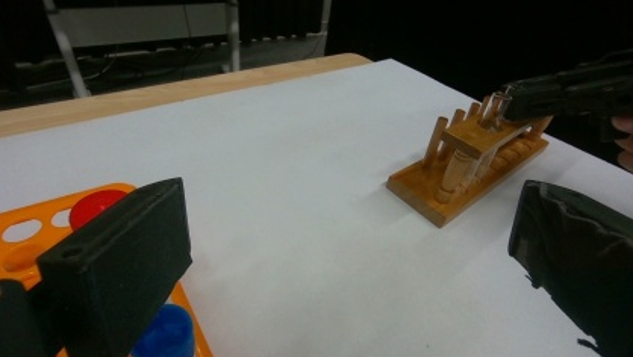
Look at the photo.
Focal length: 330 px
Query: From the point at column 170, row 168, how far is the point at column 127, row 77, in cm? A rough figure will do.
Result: 173
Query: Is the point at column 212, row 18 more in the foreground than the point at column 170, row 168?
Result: no
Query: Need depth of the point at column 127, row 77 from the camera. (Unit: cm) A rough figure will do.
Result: 173
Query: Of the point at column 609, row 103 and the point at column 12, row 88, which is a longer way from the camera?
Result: point at column 12, row 88
